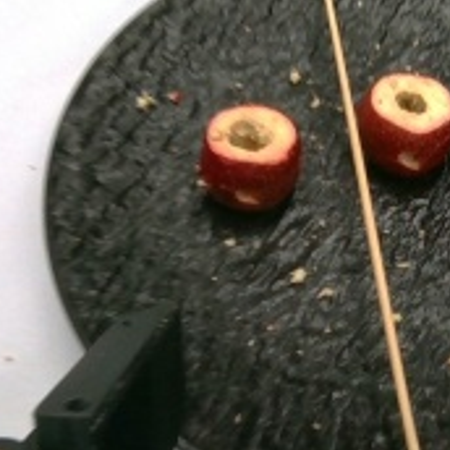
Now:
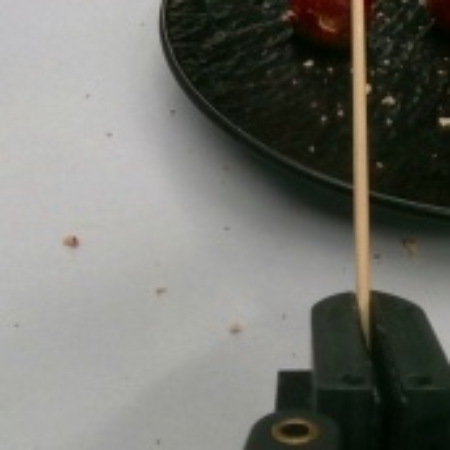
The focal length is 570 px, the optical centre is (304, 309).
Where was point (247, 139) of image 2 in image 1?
hidden
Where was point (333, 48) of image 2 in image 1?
[258, 212]
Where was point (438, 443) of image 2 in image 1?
on the gripper
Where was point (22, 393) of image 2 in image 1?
out of view
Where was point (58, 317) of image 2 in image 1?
out of view
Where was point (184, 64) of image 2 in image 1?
[78, 299]
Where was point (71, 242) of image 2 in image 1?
out of view
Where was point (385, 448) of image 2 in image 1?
on the gripper
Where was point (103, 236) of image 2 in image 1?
out of view
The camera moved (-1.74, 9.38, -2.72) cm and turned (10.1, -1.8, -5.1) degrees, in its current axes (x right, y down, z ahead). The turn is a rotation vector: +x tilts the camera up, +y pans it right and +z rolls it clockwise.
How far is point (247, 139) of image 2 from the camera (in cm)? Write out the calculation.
Match in image 1: hidden, so can't triangulate
Estimated depth: about 15.5 cm
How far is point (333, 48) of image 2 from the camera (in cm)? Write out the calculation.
Match in image 1: (258, 212)
Lens distortion: small
With the camera's turn undone = (258, 212) rotated by (-10.1, 1.8, 5.1) degrees = (281, 311)
Parallax in y = 311 - 48 = 263 px
Pixels from centre = 311 - 309 = 2 px
Depth = (focal length * move down - pixels from centre * move ahead) / parallax = (570 * 9.38 - 2 * (-2.72)) / 263 = (5346.6 - (-5.44)) / 263 = 5352.04 / 263 = 20.3 cm
